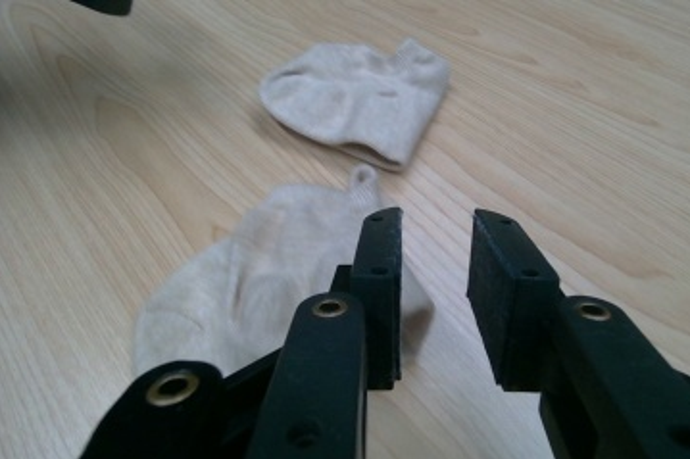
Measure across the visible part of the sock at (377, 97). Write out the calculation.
Real size ≈ 8.1 cm
Edge pixels: (298, 57), (427, 122)
Size in the image = √((427 − 298)² + (122 − 57)²) = 144 px
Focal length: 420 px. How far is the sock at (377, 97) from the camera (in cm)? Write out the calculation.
Depth = focal length × real size / size in the image = 420 × 8.1 / 144 = 23.6 cm
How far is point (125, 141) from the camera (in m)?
0.217
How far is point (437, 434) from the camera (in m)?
0.138
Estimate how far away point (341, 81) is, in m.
0.223
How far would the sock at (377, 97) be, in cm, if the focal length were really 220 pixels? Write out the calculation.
Depth = focal length × real size / size in the image = 220 × 8.1 / 144 = 12.4 cm
